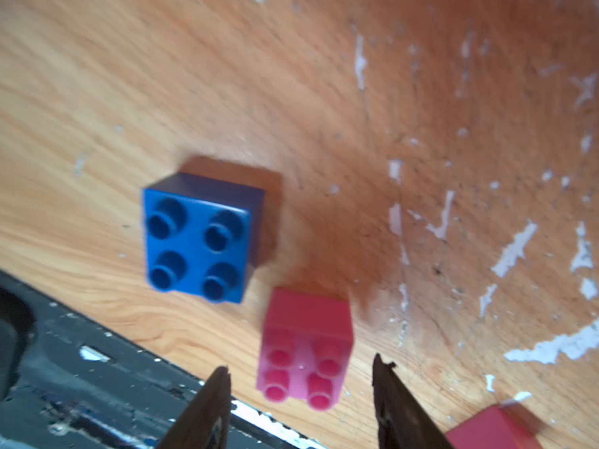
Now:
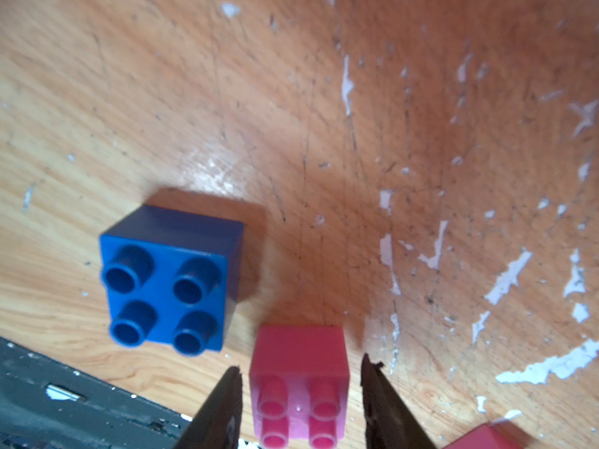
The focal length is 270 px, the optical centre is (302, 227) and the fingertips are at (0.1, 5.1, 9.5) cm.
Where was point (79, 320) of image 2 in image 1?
[115, 280]
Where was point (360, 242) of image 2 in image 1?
[370, 211]
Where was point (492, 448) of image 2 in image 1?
[504, 433]
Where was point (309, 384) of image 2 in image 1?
[314, 345]
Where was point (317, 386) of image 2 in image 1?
[322, 346]
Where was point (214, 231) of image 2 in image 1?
[239, 193]
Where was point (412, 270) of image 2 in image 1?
[420, 239]
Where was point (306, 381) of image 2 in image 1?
[312, 343]
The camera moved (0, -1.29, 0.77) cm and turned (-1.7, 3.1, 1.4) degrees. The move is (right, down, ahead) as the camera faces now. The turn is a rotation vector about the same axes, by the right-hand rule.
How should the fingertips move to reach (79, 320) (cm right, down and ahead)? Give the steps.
In image 1: (115, 280)
Lens distortion: small
Corrected for the turn = (115, 280) rotated by (1.7, -3.1, -1.4) degrees = (95, 279)
Shift in y = 279 - 320 = -41 px
Pixels from centre = 279 - 227 = 52 px
Depth = (focal length × move down - pixels from centre × move ahead) / shift = (270 × (-1.29) - 52 × 0.77) / (-41) = (-348.3 - 40.04) / (-41) = -388.34 / (-41) = 9.5 cm
Right of the camera ≈ -7.9 cm
Down from the camera ≈ 3.1 cm
From the fingertips = (right, down, depth) - fingertips = (-7.9, 3.1, 9.5) - (0.1, 5.1, 9.5) = (-8.0, -2.0, 0.0) cm
Between the fingers? no
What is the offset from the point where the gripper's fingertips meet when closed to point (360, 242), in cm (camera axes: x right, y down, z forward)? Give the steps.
In image 1: (370, 211)
Lens distortion: small
Corrected for the turn = (370, 211) rotated by (1.7, -3.1, -1.4) degrees = (354, 202)
Shift in y = 202 - 242 = -40 px
Pixels from centre = 202 - 227 = -25 px
Depth = (focal length × move down - pixels from centre × move ahead) / shift = (270 × (-1.29) - (-25) × 0.77) / (-40) = (-348.3 - (-19.25)) / (-40) = -329.05 / (-40) = 8.2 cm
Right of the camera = (x - centre x) × depth / focal length = (360 - 302) × 8.2 / 270 = 1.8 cm
Down from the camera = (y - centre y) × depth / focal length = (242 - 227) × 8.2 / 270 = 0.5 cm
From the fingertips = (right, down, depth) - fingertips = (1.8, 0.5, 8.2) - (0.1, 5.1, 9.5) = (1.7, -4.6, -1.3) cm
Between the fingers? no
